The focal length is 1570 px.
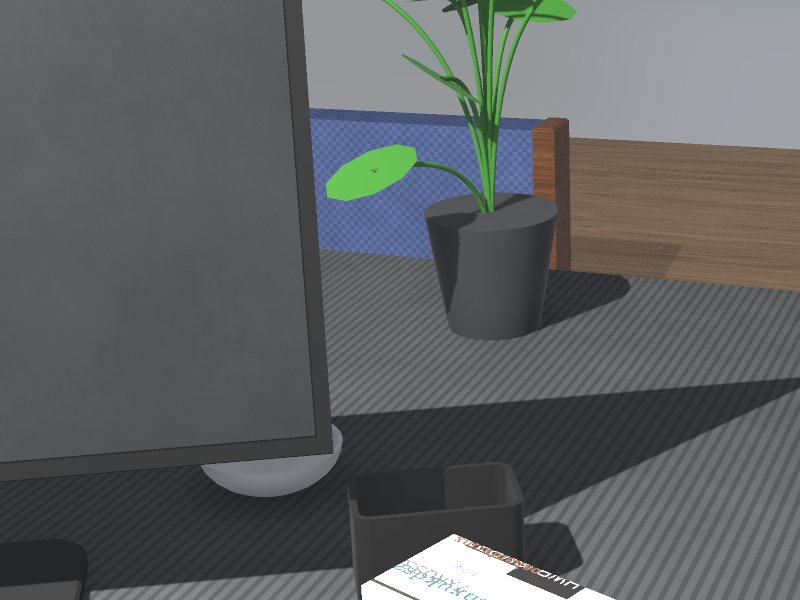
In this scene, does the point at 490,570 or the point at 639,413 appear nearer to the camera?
the point at 490,570

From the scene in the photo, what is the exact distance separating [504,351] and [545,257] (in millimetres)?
80

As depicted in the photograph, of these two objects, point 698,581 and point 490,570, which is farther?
point 698,581

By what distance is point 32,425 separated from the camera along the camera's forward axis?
80.4 centimetres

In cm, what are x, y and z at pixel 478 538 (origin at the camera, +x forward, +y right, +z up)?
(84.1, 4.2, -12.8)

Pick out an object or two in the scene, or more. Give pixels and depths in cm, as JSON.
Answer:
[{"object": "bin", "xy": [429, 528], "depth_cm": 83.6}]

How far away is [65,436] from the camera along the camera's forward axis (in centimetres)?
80.8

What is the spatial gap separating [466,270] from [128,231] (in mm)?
457

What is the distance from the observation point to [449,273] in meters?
1.21

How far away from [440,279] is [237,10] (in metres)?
0.51

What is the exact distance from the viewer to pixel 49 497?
997 millimetres

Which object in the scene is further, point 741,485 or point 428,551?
point 741,485

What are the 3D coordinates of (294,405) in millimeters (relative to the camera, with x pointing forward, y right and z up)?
(814, -55, -55)

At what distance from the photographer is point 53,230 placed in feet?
2.53

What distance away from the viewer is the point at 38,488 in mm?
1010

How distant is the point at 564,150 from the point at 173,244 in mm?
1610

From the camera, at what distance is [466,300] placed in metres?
1.21

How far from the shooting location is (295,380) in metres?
0.81
